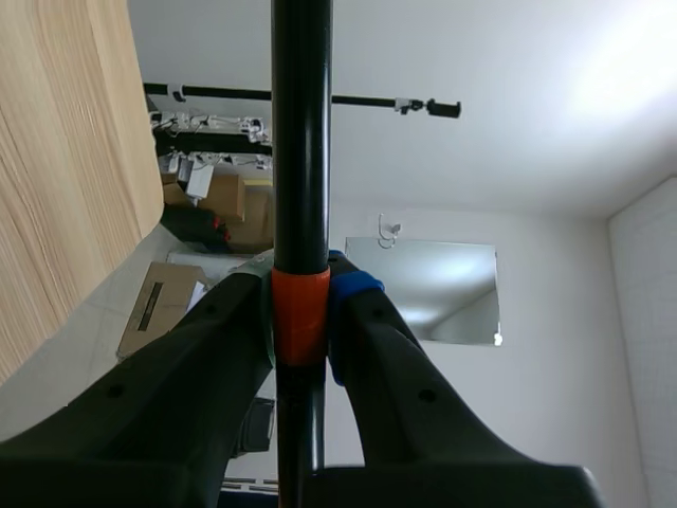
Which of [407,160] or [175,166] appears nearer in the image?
[175,166]

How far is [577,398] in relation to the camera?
2.238 m

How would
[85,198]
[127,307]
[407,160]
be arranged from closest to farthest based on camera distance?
[85,198] < [127,307] < [407,160]

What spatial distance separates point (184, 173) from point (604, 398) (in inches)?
97.48

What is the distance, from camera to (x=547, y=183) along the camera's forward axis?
220.9 cm

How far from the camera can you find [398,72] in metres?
1.563

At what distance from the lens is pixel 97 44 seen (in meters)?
0.399

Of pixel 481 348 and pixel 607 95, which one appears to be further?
pixel 481 348

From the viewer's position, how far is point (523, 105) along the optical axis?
1670 millimetres

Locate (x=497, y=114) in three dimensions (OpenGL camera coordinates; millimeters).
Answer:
(645, 578, -1738)

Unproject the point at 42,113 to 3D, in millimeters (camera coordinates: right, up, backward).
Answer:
(-249, 114, -337)

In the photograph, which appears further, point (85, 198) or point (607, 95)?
point (607, 95)

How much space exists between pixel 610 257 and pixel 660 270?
0.399 metres

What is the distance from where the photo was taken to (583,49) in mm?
1395

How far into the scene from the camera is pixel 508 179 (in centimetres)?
219.8

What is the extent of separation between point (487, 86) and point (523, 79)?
0.130m

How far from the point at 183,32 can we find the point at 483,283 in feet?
6.505

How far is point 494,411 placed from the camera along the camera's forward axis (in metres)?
2.241

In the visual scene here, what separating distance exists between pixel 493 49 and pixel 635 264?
5.129 ft

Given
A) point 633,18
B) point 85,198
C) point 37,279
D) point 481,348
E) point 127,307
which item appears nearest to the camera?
point 37,279

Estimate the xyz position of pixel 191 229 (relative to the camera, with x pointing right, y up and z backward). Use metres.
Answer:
(-0.787, 0.116, -2.126)

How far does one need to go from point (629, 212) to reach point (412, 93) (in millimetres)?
1554

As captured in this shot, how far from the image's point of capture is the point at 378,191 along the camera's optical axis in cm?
243.7
